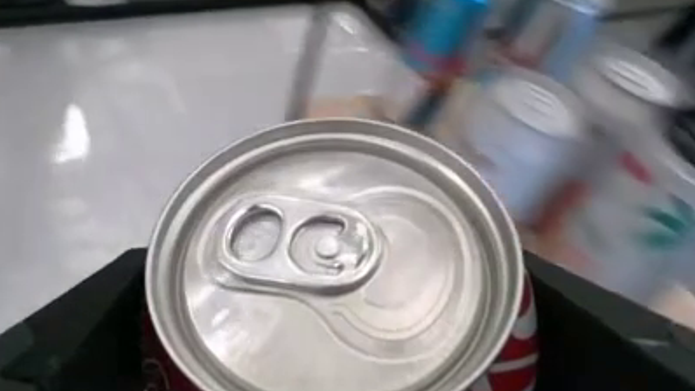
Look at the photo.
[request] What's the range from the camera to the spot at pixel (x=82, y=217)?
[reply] 37.3cm
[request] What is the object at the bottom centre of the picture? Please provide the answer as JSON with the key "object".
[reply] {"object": "beverage can"}
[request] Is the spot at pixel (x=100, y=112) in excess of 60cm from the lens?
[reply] no
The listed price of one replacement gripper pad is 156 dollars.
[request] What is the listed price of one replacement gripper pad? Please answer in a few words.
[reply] 156 dollars
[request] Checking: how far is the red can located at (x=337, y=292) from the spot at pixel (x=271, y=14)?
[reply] 57.9cm
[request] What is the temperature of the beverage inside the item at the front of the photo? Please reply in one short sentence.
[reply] The temperature of the beverage cannot be determined from the photo.
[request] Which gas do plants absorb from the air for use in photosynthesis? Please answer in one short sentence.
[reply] Plants absorb carbon dioxide for photosynthesis.
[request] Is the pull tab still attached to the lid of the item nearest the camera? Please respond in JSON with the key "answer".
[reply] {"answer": "yes"}
